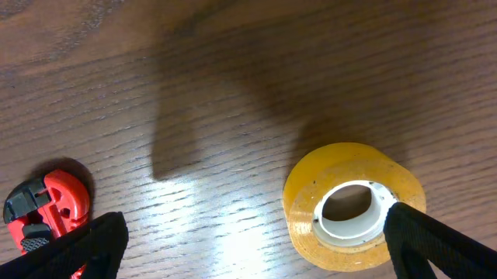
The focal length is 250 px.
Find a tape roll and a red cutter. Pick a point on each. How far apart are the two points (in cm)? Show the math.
Tape roll: at (342, 245), depth ≈ 11.0 cm
Red cutter: at (47, 202), depth ≈ 11.1 cm
Offset in the image plane ≈ 13.2 cm
Depth offset = 11.1 − 11.0 = 0.1 cm
Straight-line distance = √(offset in the image plane² + depth offset²) = √(13.2² + 0.1²) = 13.2 cm
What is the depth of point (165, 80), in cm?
10.4
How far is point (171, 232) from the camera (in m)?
0.13
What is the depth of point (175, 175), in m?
0.12
